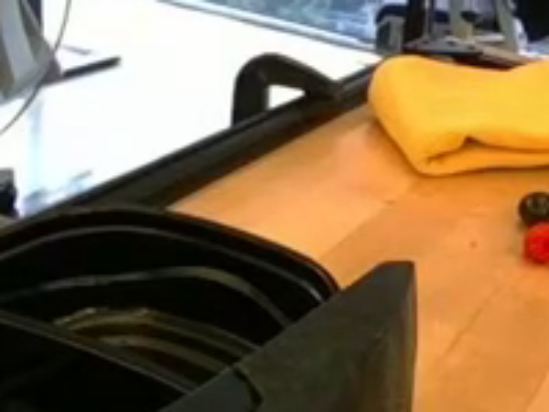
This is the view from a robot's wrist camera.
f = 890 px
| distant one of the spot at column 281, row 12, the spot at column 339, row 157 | the spot at column 281, row 12 |
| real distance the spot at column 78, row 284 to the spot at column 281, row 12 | 3165 millimetres |
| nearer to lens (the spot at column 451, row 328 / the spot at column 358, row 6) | the spot at column 451, row 328 |
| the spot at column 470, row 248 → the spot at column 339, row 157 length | 146 millimetres |
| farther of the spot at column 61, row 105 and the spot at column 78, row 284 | the spot at column 61, row 105 |
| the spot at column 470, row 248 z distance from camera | 513 millimetres |
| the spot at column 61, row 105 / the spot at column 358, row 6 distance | 1090 millimetres |
